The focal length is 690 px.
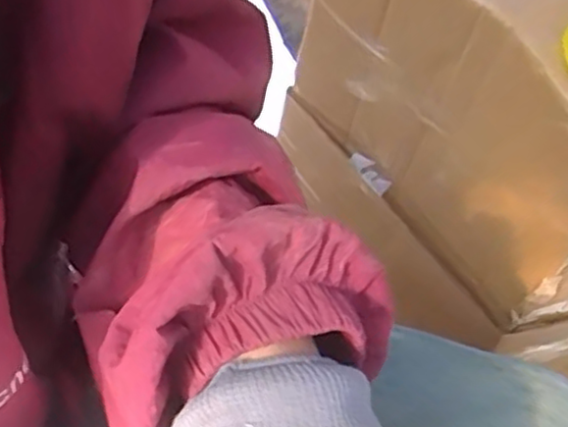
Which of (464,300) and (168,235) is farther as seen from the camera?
(464,300)

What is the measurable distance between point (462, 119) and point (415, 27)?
0.07m

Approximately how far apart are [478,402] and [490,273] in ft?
0.70

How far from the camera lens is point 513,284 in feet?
1.73

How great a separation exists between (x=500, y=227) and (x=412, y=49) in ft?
0.47

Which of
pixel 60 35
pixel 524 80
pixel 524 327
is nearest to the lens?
pixel 60 35

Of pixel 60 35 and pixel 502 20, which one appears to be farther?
pixel 502 20

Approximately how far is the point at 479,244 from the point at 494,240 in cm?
1.5

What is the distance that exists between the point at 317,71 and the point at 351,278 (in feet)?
1.35

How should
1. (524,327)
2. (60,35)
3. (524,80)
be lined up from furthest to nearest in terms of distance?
(524,327) → (524,80) → (60,35)

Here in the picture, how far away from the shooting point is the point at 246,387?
19.0 centimetres

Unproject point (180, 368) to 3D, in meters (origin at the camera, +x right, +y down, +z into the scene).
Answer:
(-0.032, 0.049, 0.212)

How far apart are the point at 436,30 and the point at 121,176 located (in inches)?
12.31

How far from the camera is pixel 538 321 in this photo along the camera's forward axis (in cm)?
56.6

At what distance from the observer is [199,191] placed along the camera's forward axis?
0.829ft

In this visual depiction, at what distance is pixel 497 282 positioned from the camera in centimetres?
54.0

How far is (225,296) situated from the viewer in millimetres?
204

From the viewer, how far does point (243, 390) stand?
0.19 metres

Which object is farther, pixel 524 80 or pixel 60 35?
pixel 524 80

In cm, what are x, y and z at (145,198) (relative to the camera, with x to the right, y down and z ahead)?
(-4.8, -0.5, 24.0)

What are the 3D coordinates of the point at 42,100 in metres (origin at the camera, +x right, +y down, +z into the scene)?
(-0.084, -0.038, 0.240)

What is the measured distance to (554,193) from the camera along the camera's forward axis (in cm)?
47.6

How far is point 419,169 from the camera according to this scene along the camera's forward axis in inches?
22.57
